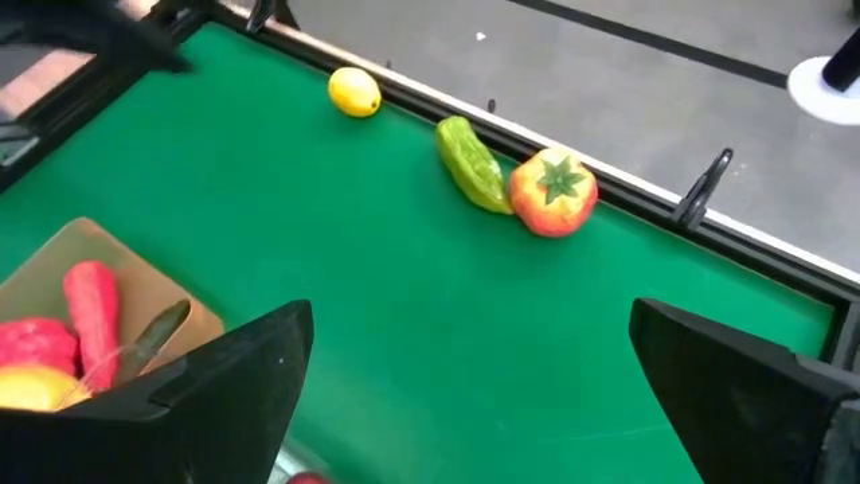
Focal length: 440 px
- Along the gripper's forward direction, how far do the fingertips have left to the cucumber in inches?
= 13.4
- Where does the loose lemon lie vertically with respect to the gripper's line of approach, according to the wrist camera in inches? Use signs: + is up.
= +1.7
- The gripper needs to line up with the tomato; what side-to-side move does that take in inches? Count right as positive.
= +3.5
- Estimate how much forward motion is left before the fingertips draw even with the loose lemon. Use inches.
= 16.9
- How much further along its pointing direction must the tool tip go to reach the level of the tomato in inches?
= 11.3
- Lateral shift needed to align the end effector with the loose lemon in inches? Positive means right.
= -4.2
